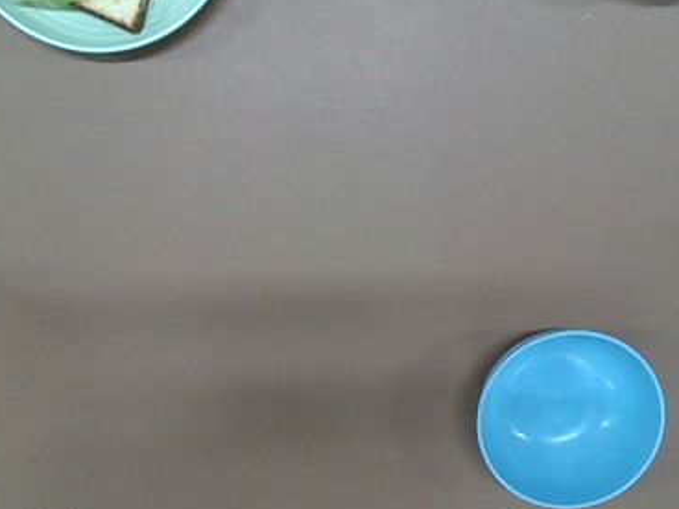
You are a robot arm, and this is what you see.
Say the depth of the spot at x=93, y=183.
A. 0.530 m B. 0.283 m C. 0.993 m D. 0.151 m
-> A
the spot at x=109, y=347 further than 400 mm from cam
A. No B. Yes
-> B
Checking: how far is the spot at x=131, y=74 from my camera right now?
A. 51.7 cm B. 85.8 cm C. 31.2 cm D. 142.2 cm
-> A
